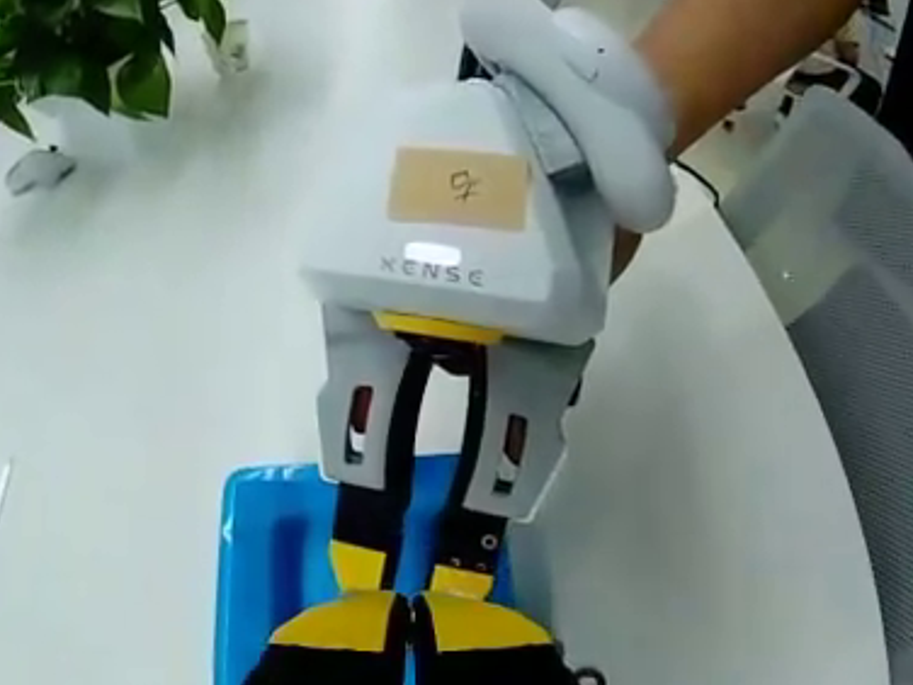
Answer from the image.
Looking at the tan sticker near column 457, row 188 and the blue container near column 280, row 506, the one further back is the blue container.
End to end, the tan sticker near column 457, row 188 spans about 2.5 cm.
